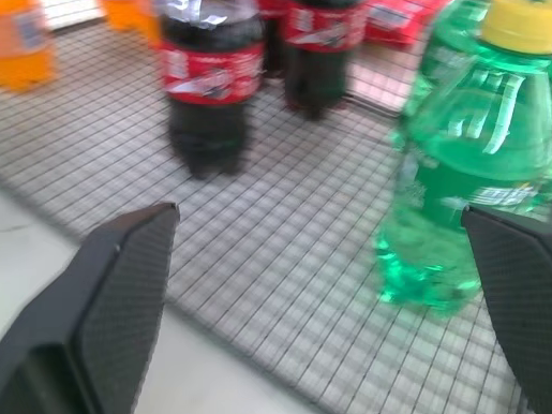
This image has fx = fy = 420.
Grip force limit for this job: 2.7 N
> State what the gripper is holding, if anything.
The gripper is open and isn't holding anything.
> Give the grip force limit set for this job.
2.7 N
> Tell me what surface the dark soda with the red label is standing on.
It is standing on a grey mesh or grid-patterned surface.
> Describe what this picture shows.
Two dark gripper fingers are in front of a grey grid-patterned surface holding several drink bottles, including green, dark and orange ones, with red packaging in the background.
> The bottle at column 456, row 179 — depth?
17.3cm
